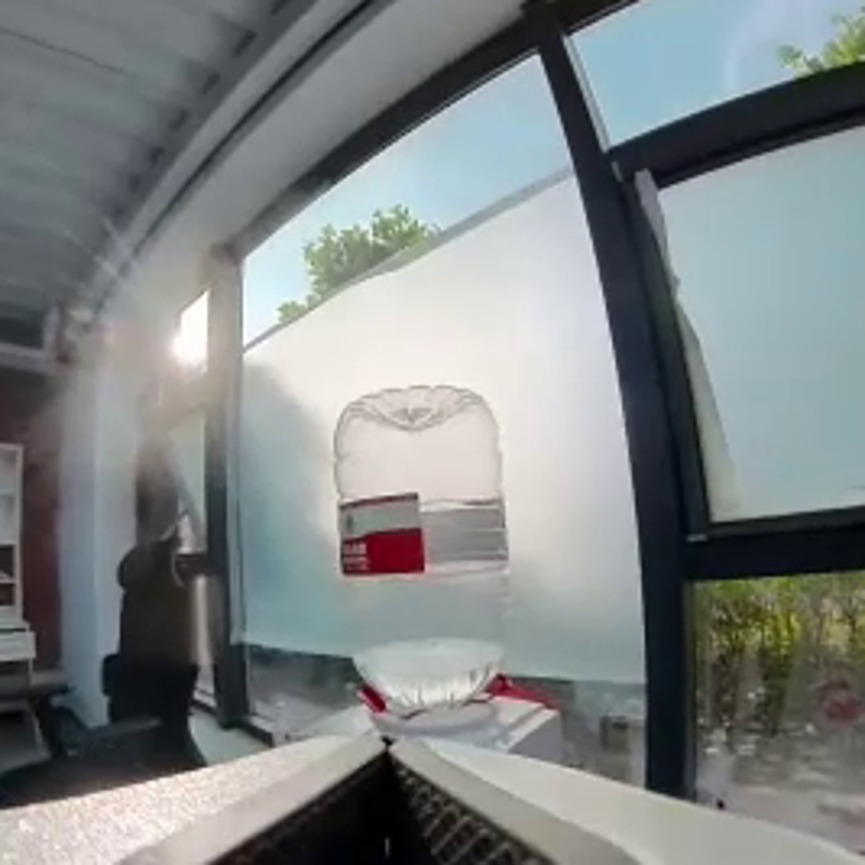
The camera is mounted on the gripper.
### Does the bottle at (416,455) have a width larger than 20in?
no

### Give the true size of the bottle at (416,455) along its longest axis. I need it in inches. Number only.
16.2

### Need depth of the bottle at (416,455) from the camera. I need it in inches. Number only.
24.0

